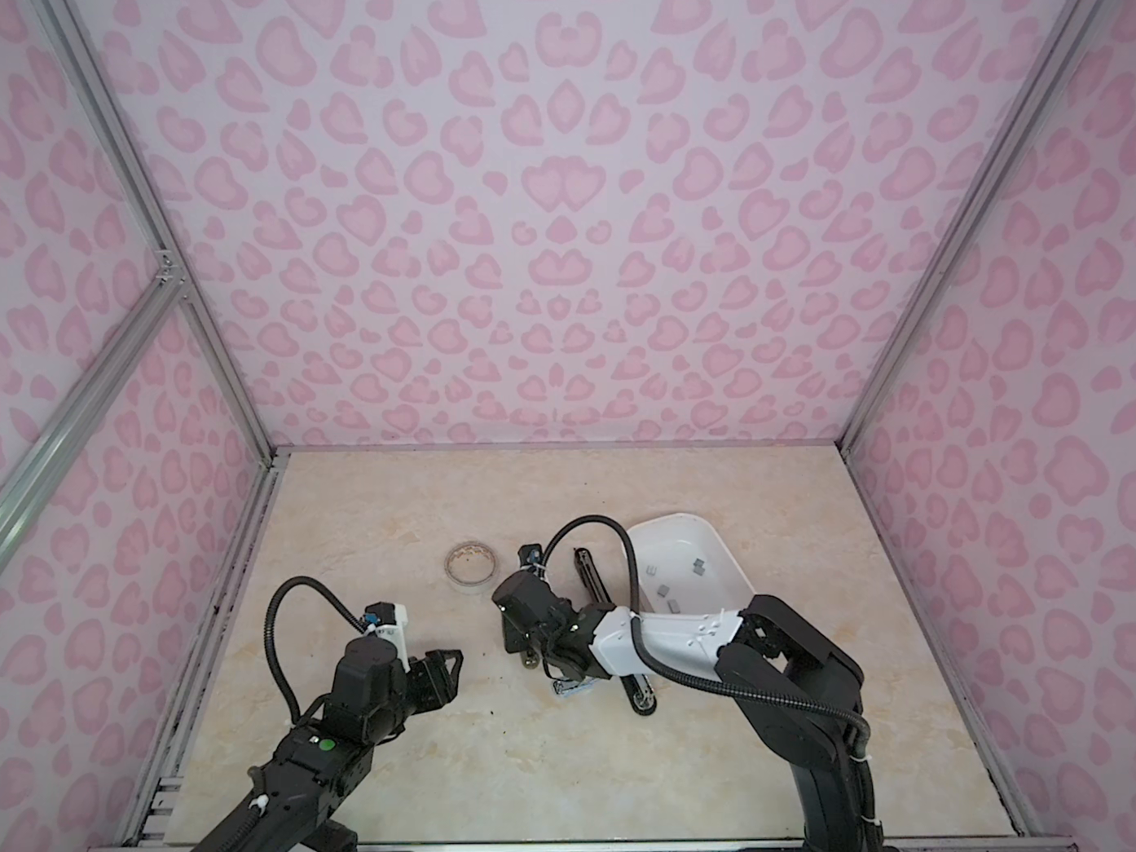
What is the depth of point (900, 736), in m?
0.866
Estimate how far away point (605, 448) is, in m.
1.221
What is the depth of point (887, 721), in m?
0.874
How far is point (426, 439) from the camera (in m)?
1.260
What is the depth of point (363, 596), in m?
1.033
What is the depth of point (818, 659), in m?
0.532
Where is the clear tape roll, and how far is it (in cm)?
(469, 562), 105.6 cm
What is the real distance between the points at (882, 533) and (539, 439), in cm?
67.9
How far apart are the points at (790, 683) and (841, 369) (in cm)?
82.1
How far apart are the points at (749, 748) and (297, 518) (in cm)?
84.8
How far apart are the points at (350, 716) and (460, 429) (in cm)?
70.0
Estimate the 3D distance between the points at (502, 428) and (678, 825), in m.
0.758
